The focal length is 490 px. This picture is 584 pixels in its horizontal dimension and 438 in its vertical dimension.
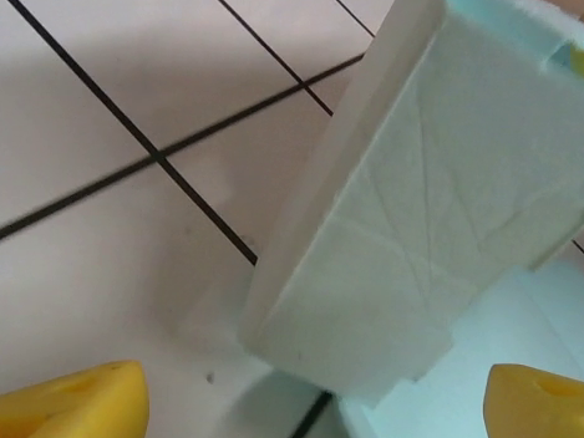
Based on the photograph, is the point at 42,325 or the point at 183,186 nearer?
the point at 42,325

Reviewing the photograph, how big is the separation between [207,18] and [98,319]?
16.1 cm

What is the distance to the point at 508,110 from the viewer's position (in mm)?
84

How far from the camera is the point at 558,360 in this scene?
23.4 centimetres

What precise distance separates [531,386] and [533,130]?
0.044m

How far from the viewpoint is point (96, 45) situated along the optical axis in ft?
0.631

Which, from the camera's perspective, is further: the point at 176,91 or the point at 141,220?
the point at 176,91

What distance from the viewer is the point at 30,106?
0.164m

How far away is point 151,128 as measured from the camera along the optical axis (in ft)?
0.605

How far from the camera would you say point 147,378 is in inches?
5.39

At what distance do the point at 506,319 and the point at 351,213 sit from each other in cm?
16.2

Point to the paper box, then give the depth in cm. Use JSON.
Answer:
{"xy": [461, 181], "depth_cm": 9.4}

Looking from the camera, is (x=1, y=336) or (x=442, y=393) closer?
(x=1, y=336)

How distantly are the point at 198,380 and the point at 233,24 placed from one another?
0.178m

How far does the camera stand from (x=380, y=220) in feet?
0.339

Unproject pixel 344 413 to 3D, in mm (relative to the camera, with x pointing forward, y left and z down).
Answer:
(158, -17, 62)

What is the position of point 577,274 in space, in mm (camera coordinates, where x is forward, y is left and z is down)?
(287, -170, 33)

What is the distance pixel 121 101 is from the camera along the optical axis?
18.4 cm
